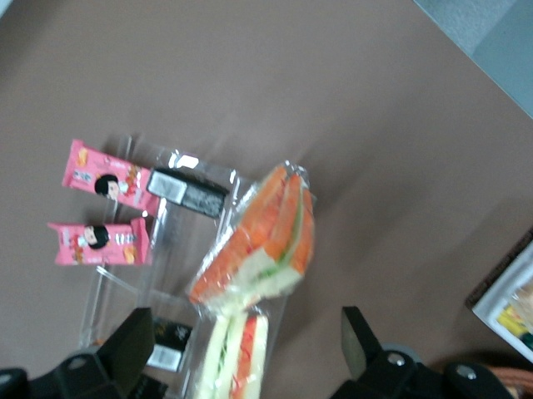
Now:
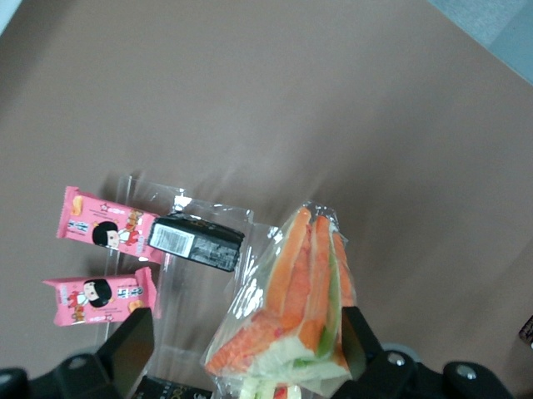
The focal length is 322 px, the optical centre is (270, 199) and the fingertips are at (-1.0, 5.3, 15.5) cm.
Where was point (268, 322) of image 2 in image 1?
[242, 238]
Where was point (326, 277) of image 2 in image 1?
[291, 215]
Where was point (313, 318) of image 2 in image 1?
[277, 241]
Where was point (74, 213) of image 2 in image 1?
[79, 164]
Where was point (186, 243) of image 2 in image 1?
[179, 191]
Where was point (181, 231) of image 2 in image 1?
[176, 180]
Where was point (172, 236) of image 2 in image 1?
[168, 184]
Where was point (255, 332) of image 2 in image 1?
[231, 249]
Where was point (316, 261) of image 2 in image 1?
[286, 204]
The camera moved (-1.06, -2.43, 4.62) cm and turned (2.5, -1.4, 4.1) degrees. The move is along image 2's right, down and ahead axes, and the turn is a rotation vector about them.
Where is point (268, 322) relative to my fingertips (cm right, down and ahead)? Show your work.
Same point in image 1: (242, 238)
Lens distortion: small
Without the rotation = (242, 238) rotated by (-2.5, 1.4, -4.1) degrees = (253, 254)
Parallax in y = 254 - 322 = -68 px
Pixels from centre = 254 - 199 = 55 px
Depth = (focal length × move down - pixels from centre × move ahead) / parallax = (322 × (-2.43) - 55 × 4.62) / (-68) = (-782.46 - 254.1) / (-68) = -1036.56 / (-68) = 15.2 cm
Right of the camera = (x - centre x) × depth / focal length = (268 - 270) × 15.2 / 322 = -0.1 cm
Down from the camera = (y - centre y) × depth / focal length = (322 - 199) × 15.2 / 322 = 5.8 cm
Offset = (right, down, depth) - fingertips = (-0.1, 5.8, 15.2) - (-1.0, 5.3, 15.5) = (0.9, 0.5, -0.3) cm
Between the fingers? yes
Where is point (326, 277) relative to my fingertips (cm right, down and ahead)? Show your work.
Same point in image 1: (291, 215)
Lens distortion: small
Without the rotation = (291, 215) rotated by (-2.5, 1.4, -4.1) degrees = (301, 227)
Parallax in y = 227 - 277 = -50 px
Pixels from centre = 227 - 199 = 28 px
Depth = (focal length × move down - pixels from centre × move ahead) / parallax = (322 × (-2.43) - 28 × 4.62) / (-50) = (-782.46 - 129.36) / (-50) = -911.82 / (-50) = 18.2 cm
Right of the camera = (x - centre x) × depth / focal length = (326 - 270) × 18.2 / 322 = 3.2 cm
Down from the camera = (y - centre y) × depth / focal length = (277 - 199) × 18.2 / 322 = 4.4 cm
Offset = (right, down, depth) - fingertips = (3.2, 4.4, 18.2) - (-1.0, 5.3, 15.5) = (4.2, -0.9, 2.7) cm
Between the fingers? no
